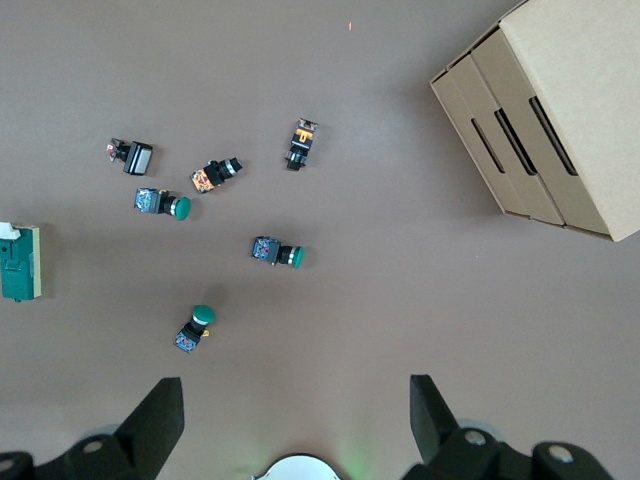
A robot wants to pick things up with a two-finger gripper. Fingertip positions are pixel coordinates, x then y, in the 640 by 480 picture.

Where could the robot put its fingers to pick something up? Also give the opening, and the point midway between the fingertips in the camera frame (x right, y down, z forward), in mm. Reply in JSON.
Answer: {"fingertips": [[164, 219], [169, 185]], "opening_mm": 56, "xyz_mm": [-251, -63, 622]}

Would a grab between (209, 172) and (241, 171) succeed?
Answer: No

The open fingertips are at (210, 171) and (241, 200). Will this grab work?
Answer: No

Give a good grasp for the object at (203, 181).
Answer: [[209, 157], [228, 187]]

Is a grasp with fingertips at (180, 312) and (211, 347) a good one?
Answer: Yes

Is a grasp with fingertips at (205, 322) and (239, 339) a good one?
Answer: No

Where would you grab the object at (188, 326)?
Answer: [[184, 317], [212, 336]]

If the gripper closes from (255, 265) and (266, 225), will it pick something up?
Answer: Yes

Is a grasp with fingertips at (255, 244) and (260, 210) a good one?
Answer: No

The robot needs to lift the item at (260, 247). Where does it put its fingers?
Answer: [[275, 266], [283, 234]]

